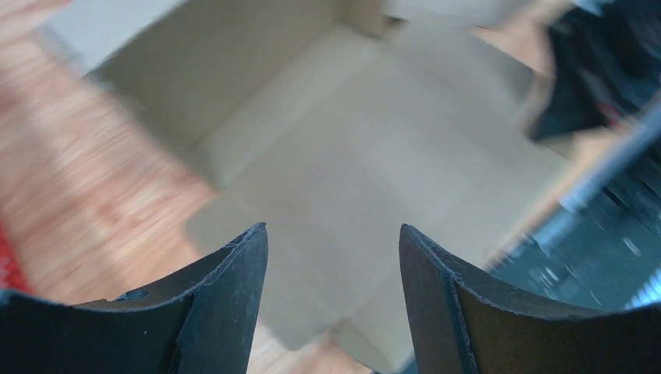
Please report the distance between the lens and the point at (620,29). Spell it out. Twenty-two centimetres
Length of the straight line joining the point at (553,143) and the blurred box panel @ (351,172)? Spell it out. Twenty-two centimetres
Depth reading at the point at (11,182)? Spell it out. Thirty-four centimetres
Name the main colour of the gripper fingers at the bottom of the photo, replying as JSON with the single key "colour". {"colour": "black"}
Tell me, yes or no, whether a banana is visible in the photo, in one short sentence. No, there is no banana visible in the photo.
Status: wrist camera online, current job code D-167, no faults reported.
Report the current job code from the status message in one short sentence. The current job code is D-167.
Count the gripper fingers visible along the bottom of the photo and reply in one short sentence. There are two gripper fingers visible.
what depth is the blurred box panel @ (351,172) at
Spell it out. Thirty-six centimetres
